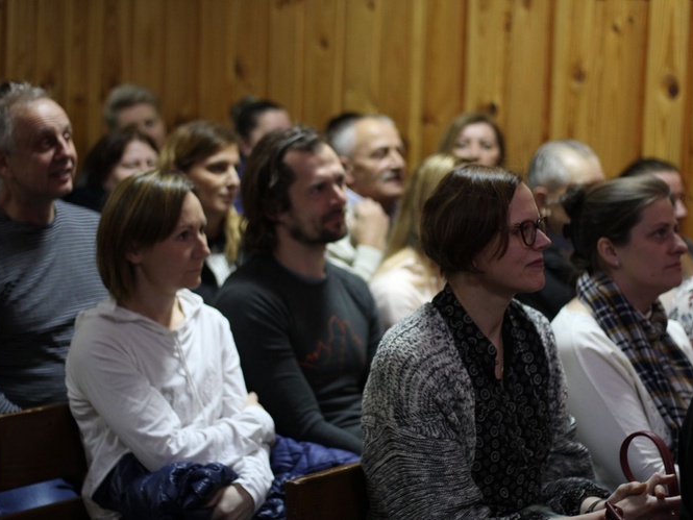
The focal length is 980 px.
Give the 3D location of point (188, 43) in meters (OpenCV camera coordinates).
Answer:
(-0.81, -1.10, 4.98)

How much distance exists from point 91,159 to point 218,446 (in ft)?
6.46

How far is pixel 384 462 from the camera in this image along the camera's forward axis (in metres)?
1.80

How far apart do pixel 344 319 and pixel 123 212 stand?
726 millimetres

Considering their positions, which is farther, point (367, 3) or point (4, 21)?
point (4, 21)

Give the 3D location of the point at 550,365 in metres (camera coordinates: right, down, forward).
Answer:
(0.42, 0.22, 2.01)

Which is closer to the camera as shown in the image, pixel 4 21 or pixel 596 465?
pixel 596 465

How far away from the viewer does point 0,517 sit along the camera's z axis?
78.4 inches

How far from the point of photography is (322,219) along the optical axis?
2.75 meters

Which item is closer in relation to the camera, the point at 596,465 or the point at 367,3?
the point at 596,465

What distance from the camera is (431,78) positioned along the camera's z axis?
4231 millimetres

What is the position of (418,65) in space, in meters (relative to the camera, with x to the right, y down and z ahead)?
(0.31, -0.85, 4.25)

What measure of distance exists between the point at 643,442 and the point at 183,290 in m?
1.14

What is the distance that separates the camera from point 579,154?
350cm

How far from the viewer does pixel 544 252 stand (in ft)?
9.59

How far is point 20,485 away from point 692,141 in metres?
2.72

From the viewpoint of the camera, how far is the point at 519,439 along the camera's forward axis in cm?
189

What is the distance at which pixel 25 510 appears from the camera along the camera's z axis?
2.04 m

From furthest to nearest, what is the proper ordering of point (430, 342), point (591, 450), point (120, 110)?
1. point (120, 110)
2. point (591, 450)
3. point (430, 342)

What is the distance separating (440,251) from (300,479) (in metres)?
0.53

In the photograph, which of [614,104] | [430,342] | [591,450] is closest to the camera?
[430,342]

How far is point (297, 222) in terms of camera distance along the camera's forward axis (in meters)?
2.74

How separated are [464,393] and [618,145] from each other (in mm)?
2254
